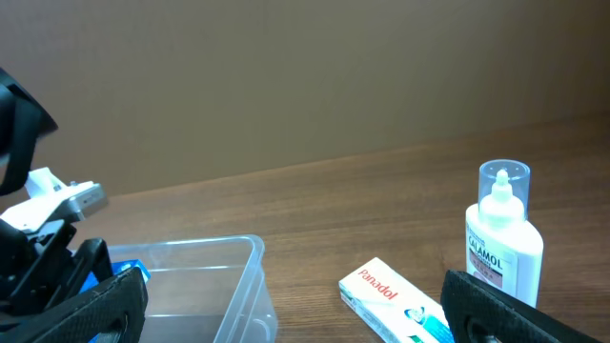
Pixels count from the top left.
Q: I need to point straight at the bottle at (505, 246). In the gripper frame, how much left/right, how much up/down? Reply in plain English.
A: You'd move 14.0 centimetres to the right and 6.4 centimetres down.
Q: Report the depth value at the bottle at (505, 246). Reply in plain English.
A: Roughly 21.1 centimetres.
